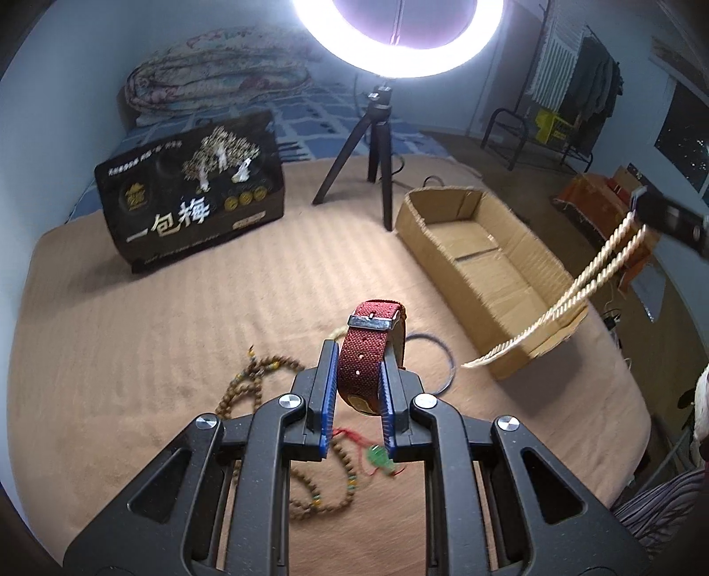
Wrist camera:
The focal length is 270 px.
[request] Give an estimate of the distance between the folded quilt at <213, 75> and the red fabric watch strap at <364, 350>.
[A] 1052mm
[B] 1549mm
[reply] A
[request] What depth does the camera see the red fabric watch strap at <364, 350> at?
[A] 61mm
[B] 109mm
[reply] B
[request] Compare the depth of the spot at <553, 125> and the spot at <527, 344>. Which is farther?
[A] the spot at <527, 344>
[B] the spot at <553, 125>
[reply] B
